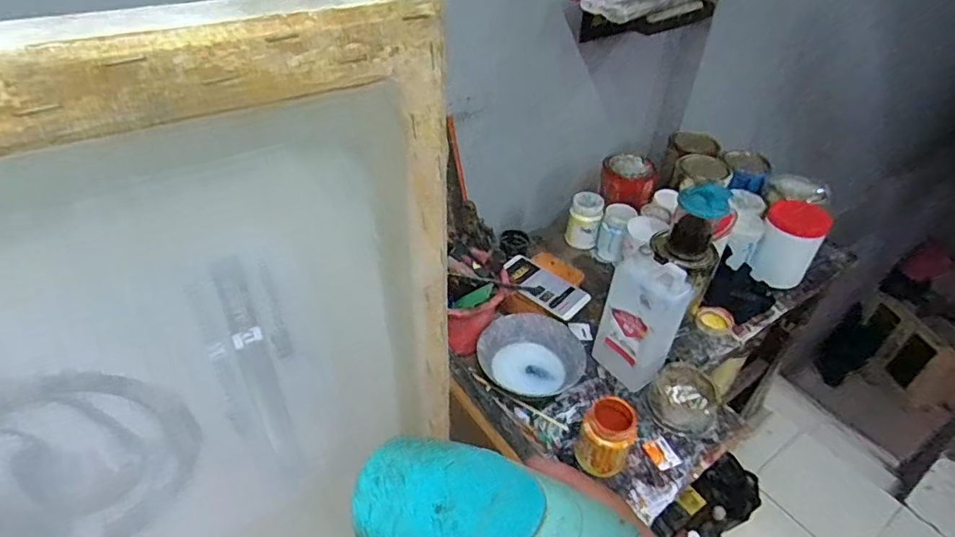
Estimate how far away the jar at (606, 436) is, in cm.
71.3
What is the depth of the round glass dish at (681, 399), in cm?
79.9
